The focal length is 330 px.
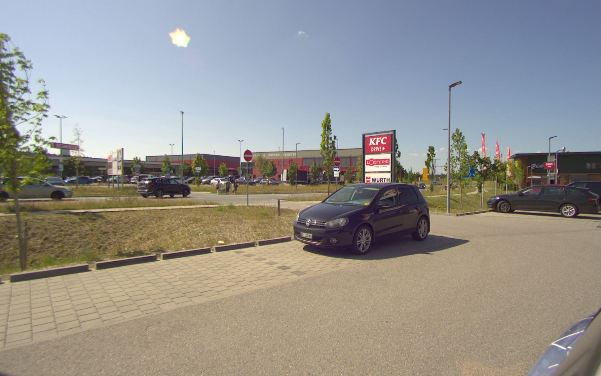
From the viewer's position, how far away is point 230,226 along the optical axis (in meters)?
10.5

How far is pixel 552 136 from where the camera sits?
3020 cm

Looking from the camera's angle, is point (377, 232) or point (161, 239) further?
point (161, 239)

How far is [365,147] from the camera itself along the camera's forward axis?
2138 cm

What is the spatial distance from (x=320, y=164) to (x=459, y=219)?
1600 cm

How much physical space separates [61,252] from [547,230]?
1553 cm

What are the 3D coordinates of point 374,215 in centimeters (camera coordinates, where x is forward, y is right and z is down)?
(712, 160, 57)

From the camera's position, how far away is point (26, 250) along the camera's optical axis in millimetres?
8228

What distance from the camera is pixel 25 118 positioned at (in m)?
8.51

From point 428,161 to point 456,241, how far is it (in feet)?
124

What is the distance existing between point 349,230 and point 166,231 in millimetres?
7328

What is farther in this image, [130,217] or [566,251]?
[130,217]

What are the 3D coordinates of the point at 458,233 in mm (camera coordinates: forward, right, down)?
(9676, 4626, 1281)

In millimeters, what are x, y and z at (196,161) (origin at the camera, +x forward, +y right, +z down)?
(47588, -15166, -3647)

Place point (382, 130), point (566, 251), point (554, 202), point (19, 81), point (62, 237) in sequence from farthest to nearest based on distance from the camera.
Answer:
point (382, 130) → point (554, 202) → point (62, 237) → point (19, 81) → point (566, 251)

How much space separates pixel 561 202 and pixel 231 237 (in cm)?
1572

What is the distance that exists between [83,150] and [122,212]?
2596cm

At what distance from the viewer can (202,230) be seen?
10.1m

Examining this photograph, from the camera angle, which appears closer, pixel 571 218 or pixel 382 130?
pixel 571 218

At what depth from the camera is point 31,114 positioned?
8.88 meters

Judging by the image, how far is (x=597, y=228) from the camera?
11467 mm

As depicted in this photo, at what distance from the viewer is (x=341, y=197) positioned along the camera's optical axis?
864 centimetres

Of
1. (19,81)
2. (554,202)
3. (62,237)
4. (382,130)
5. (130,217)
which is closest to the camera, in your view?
(19,81)
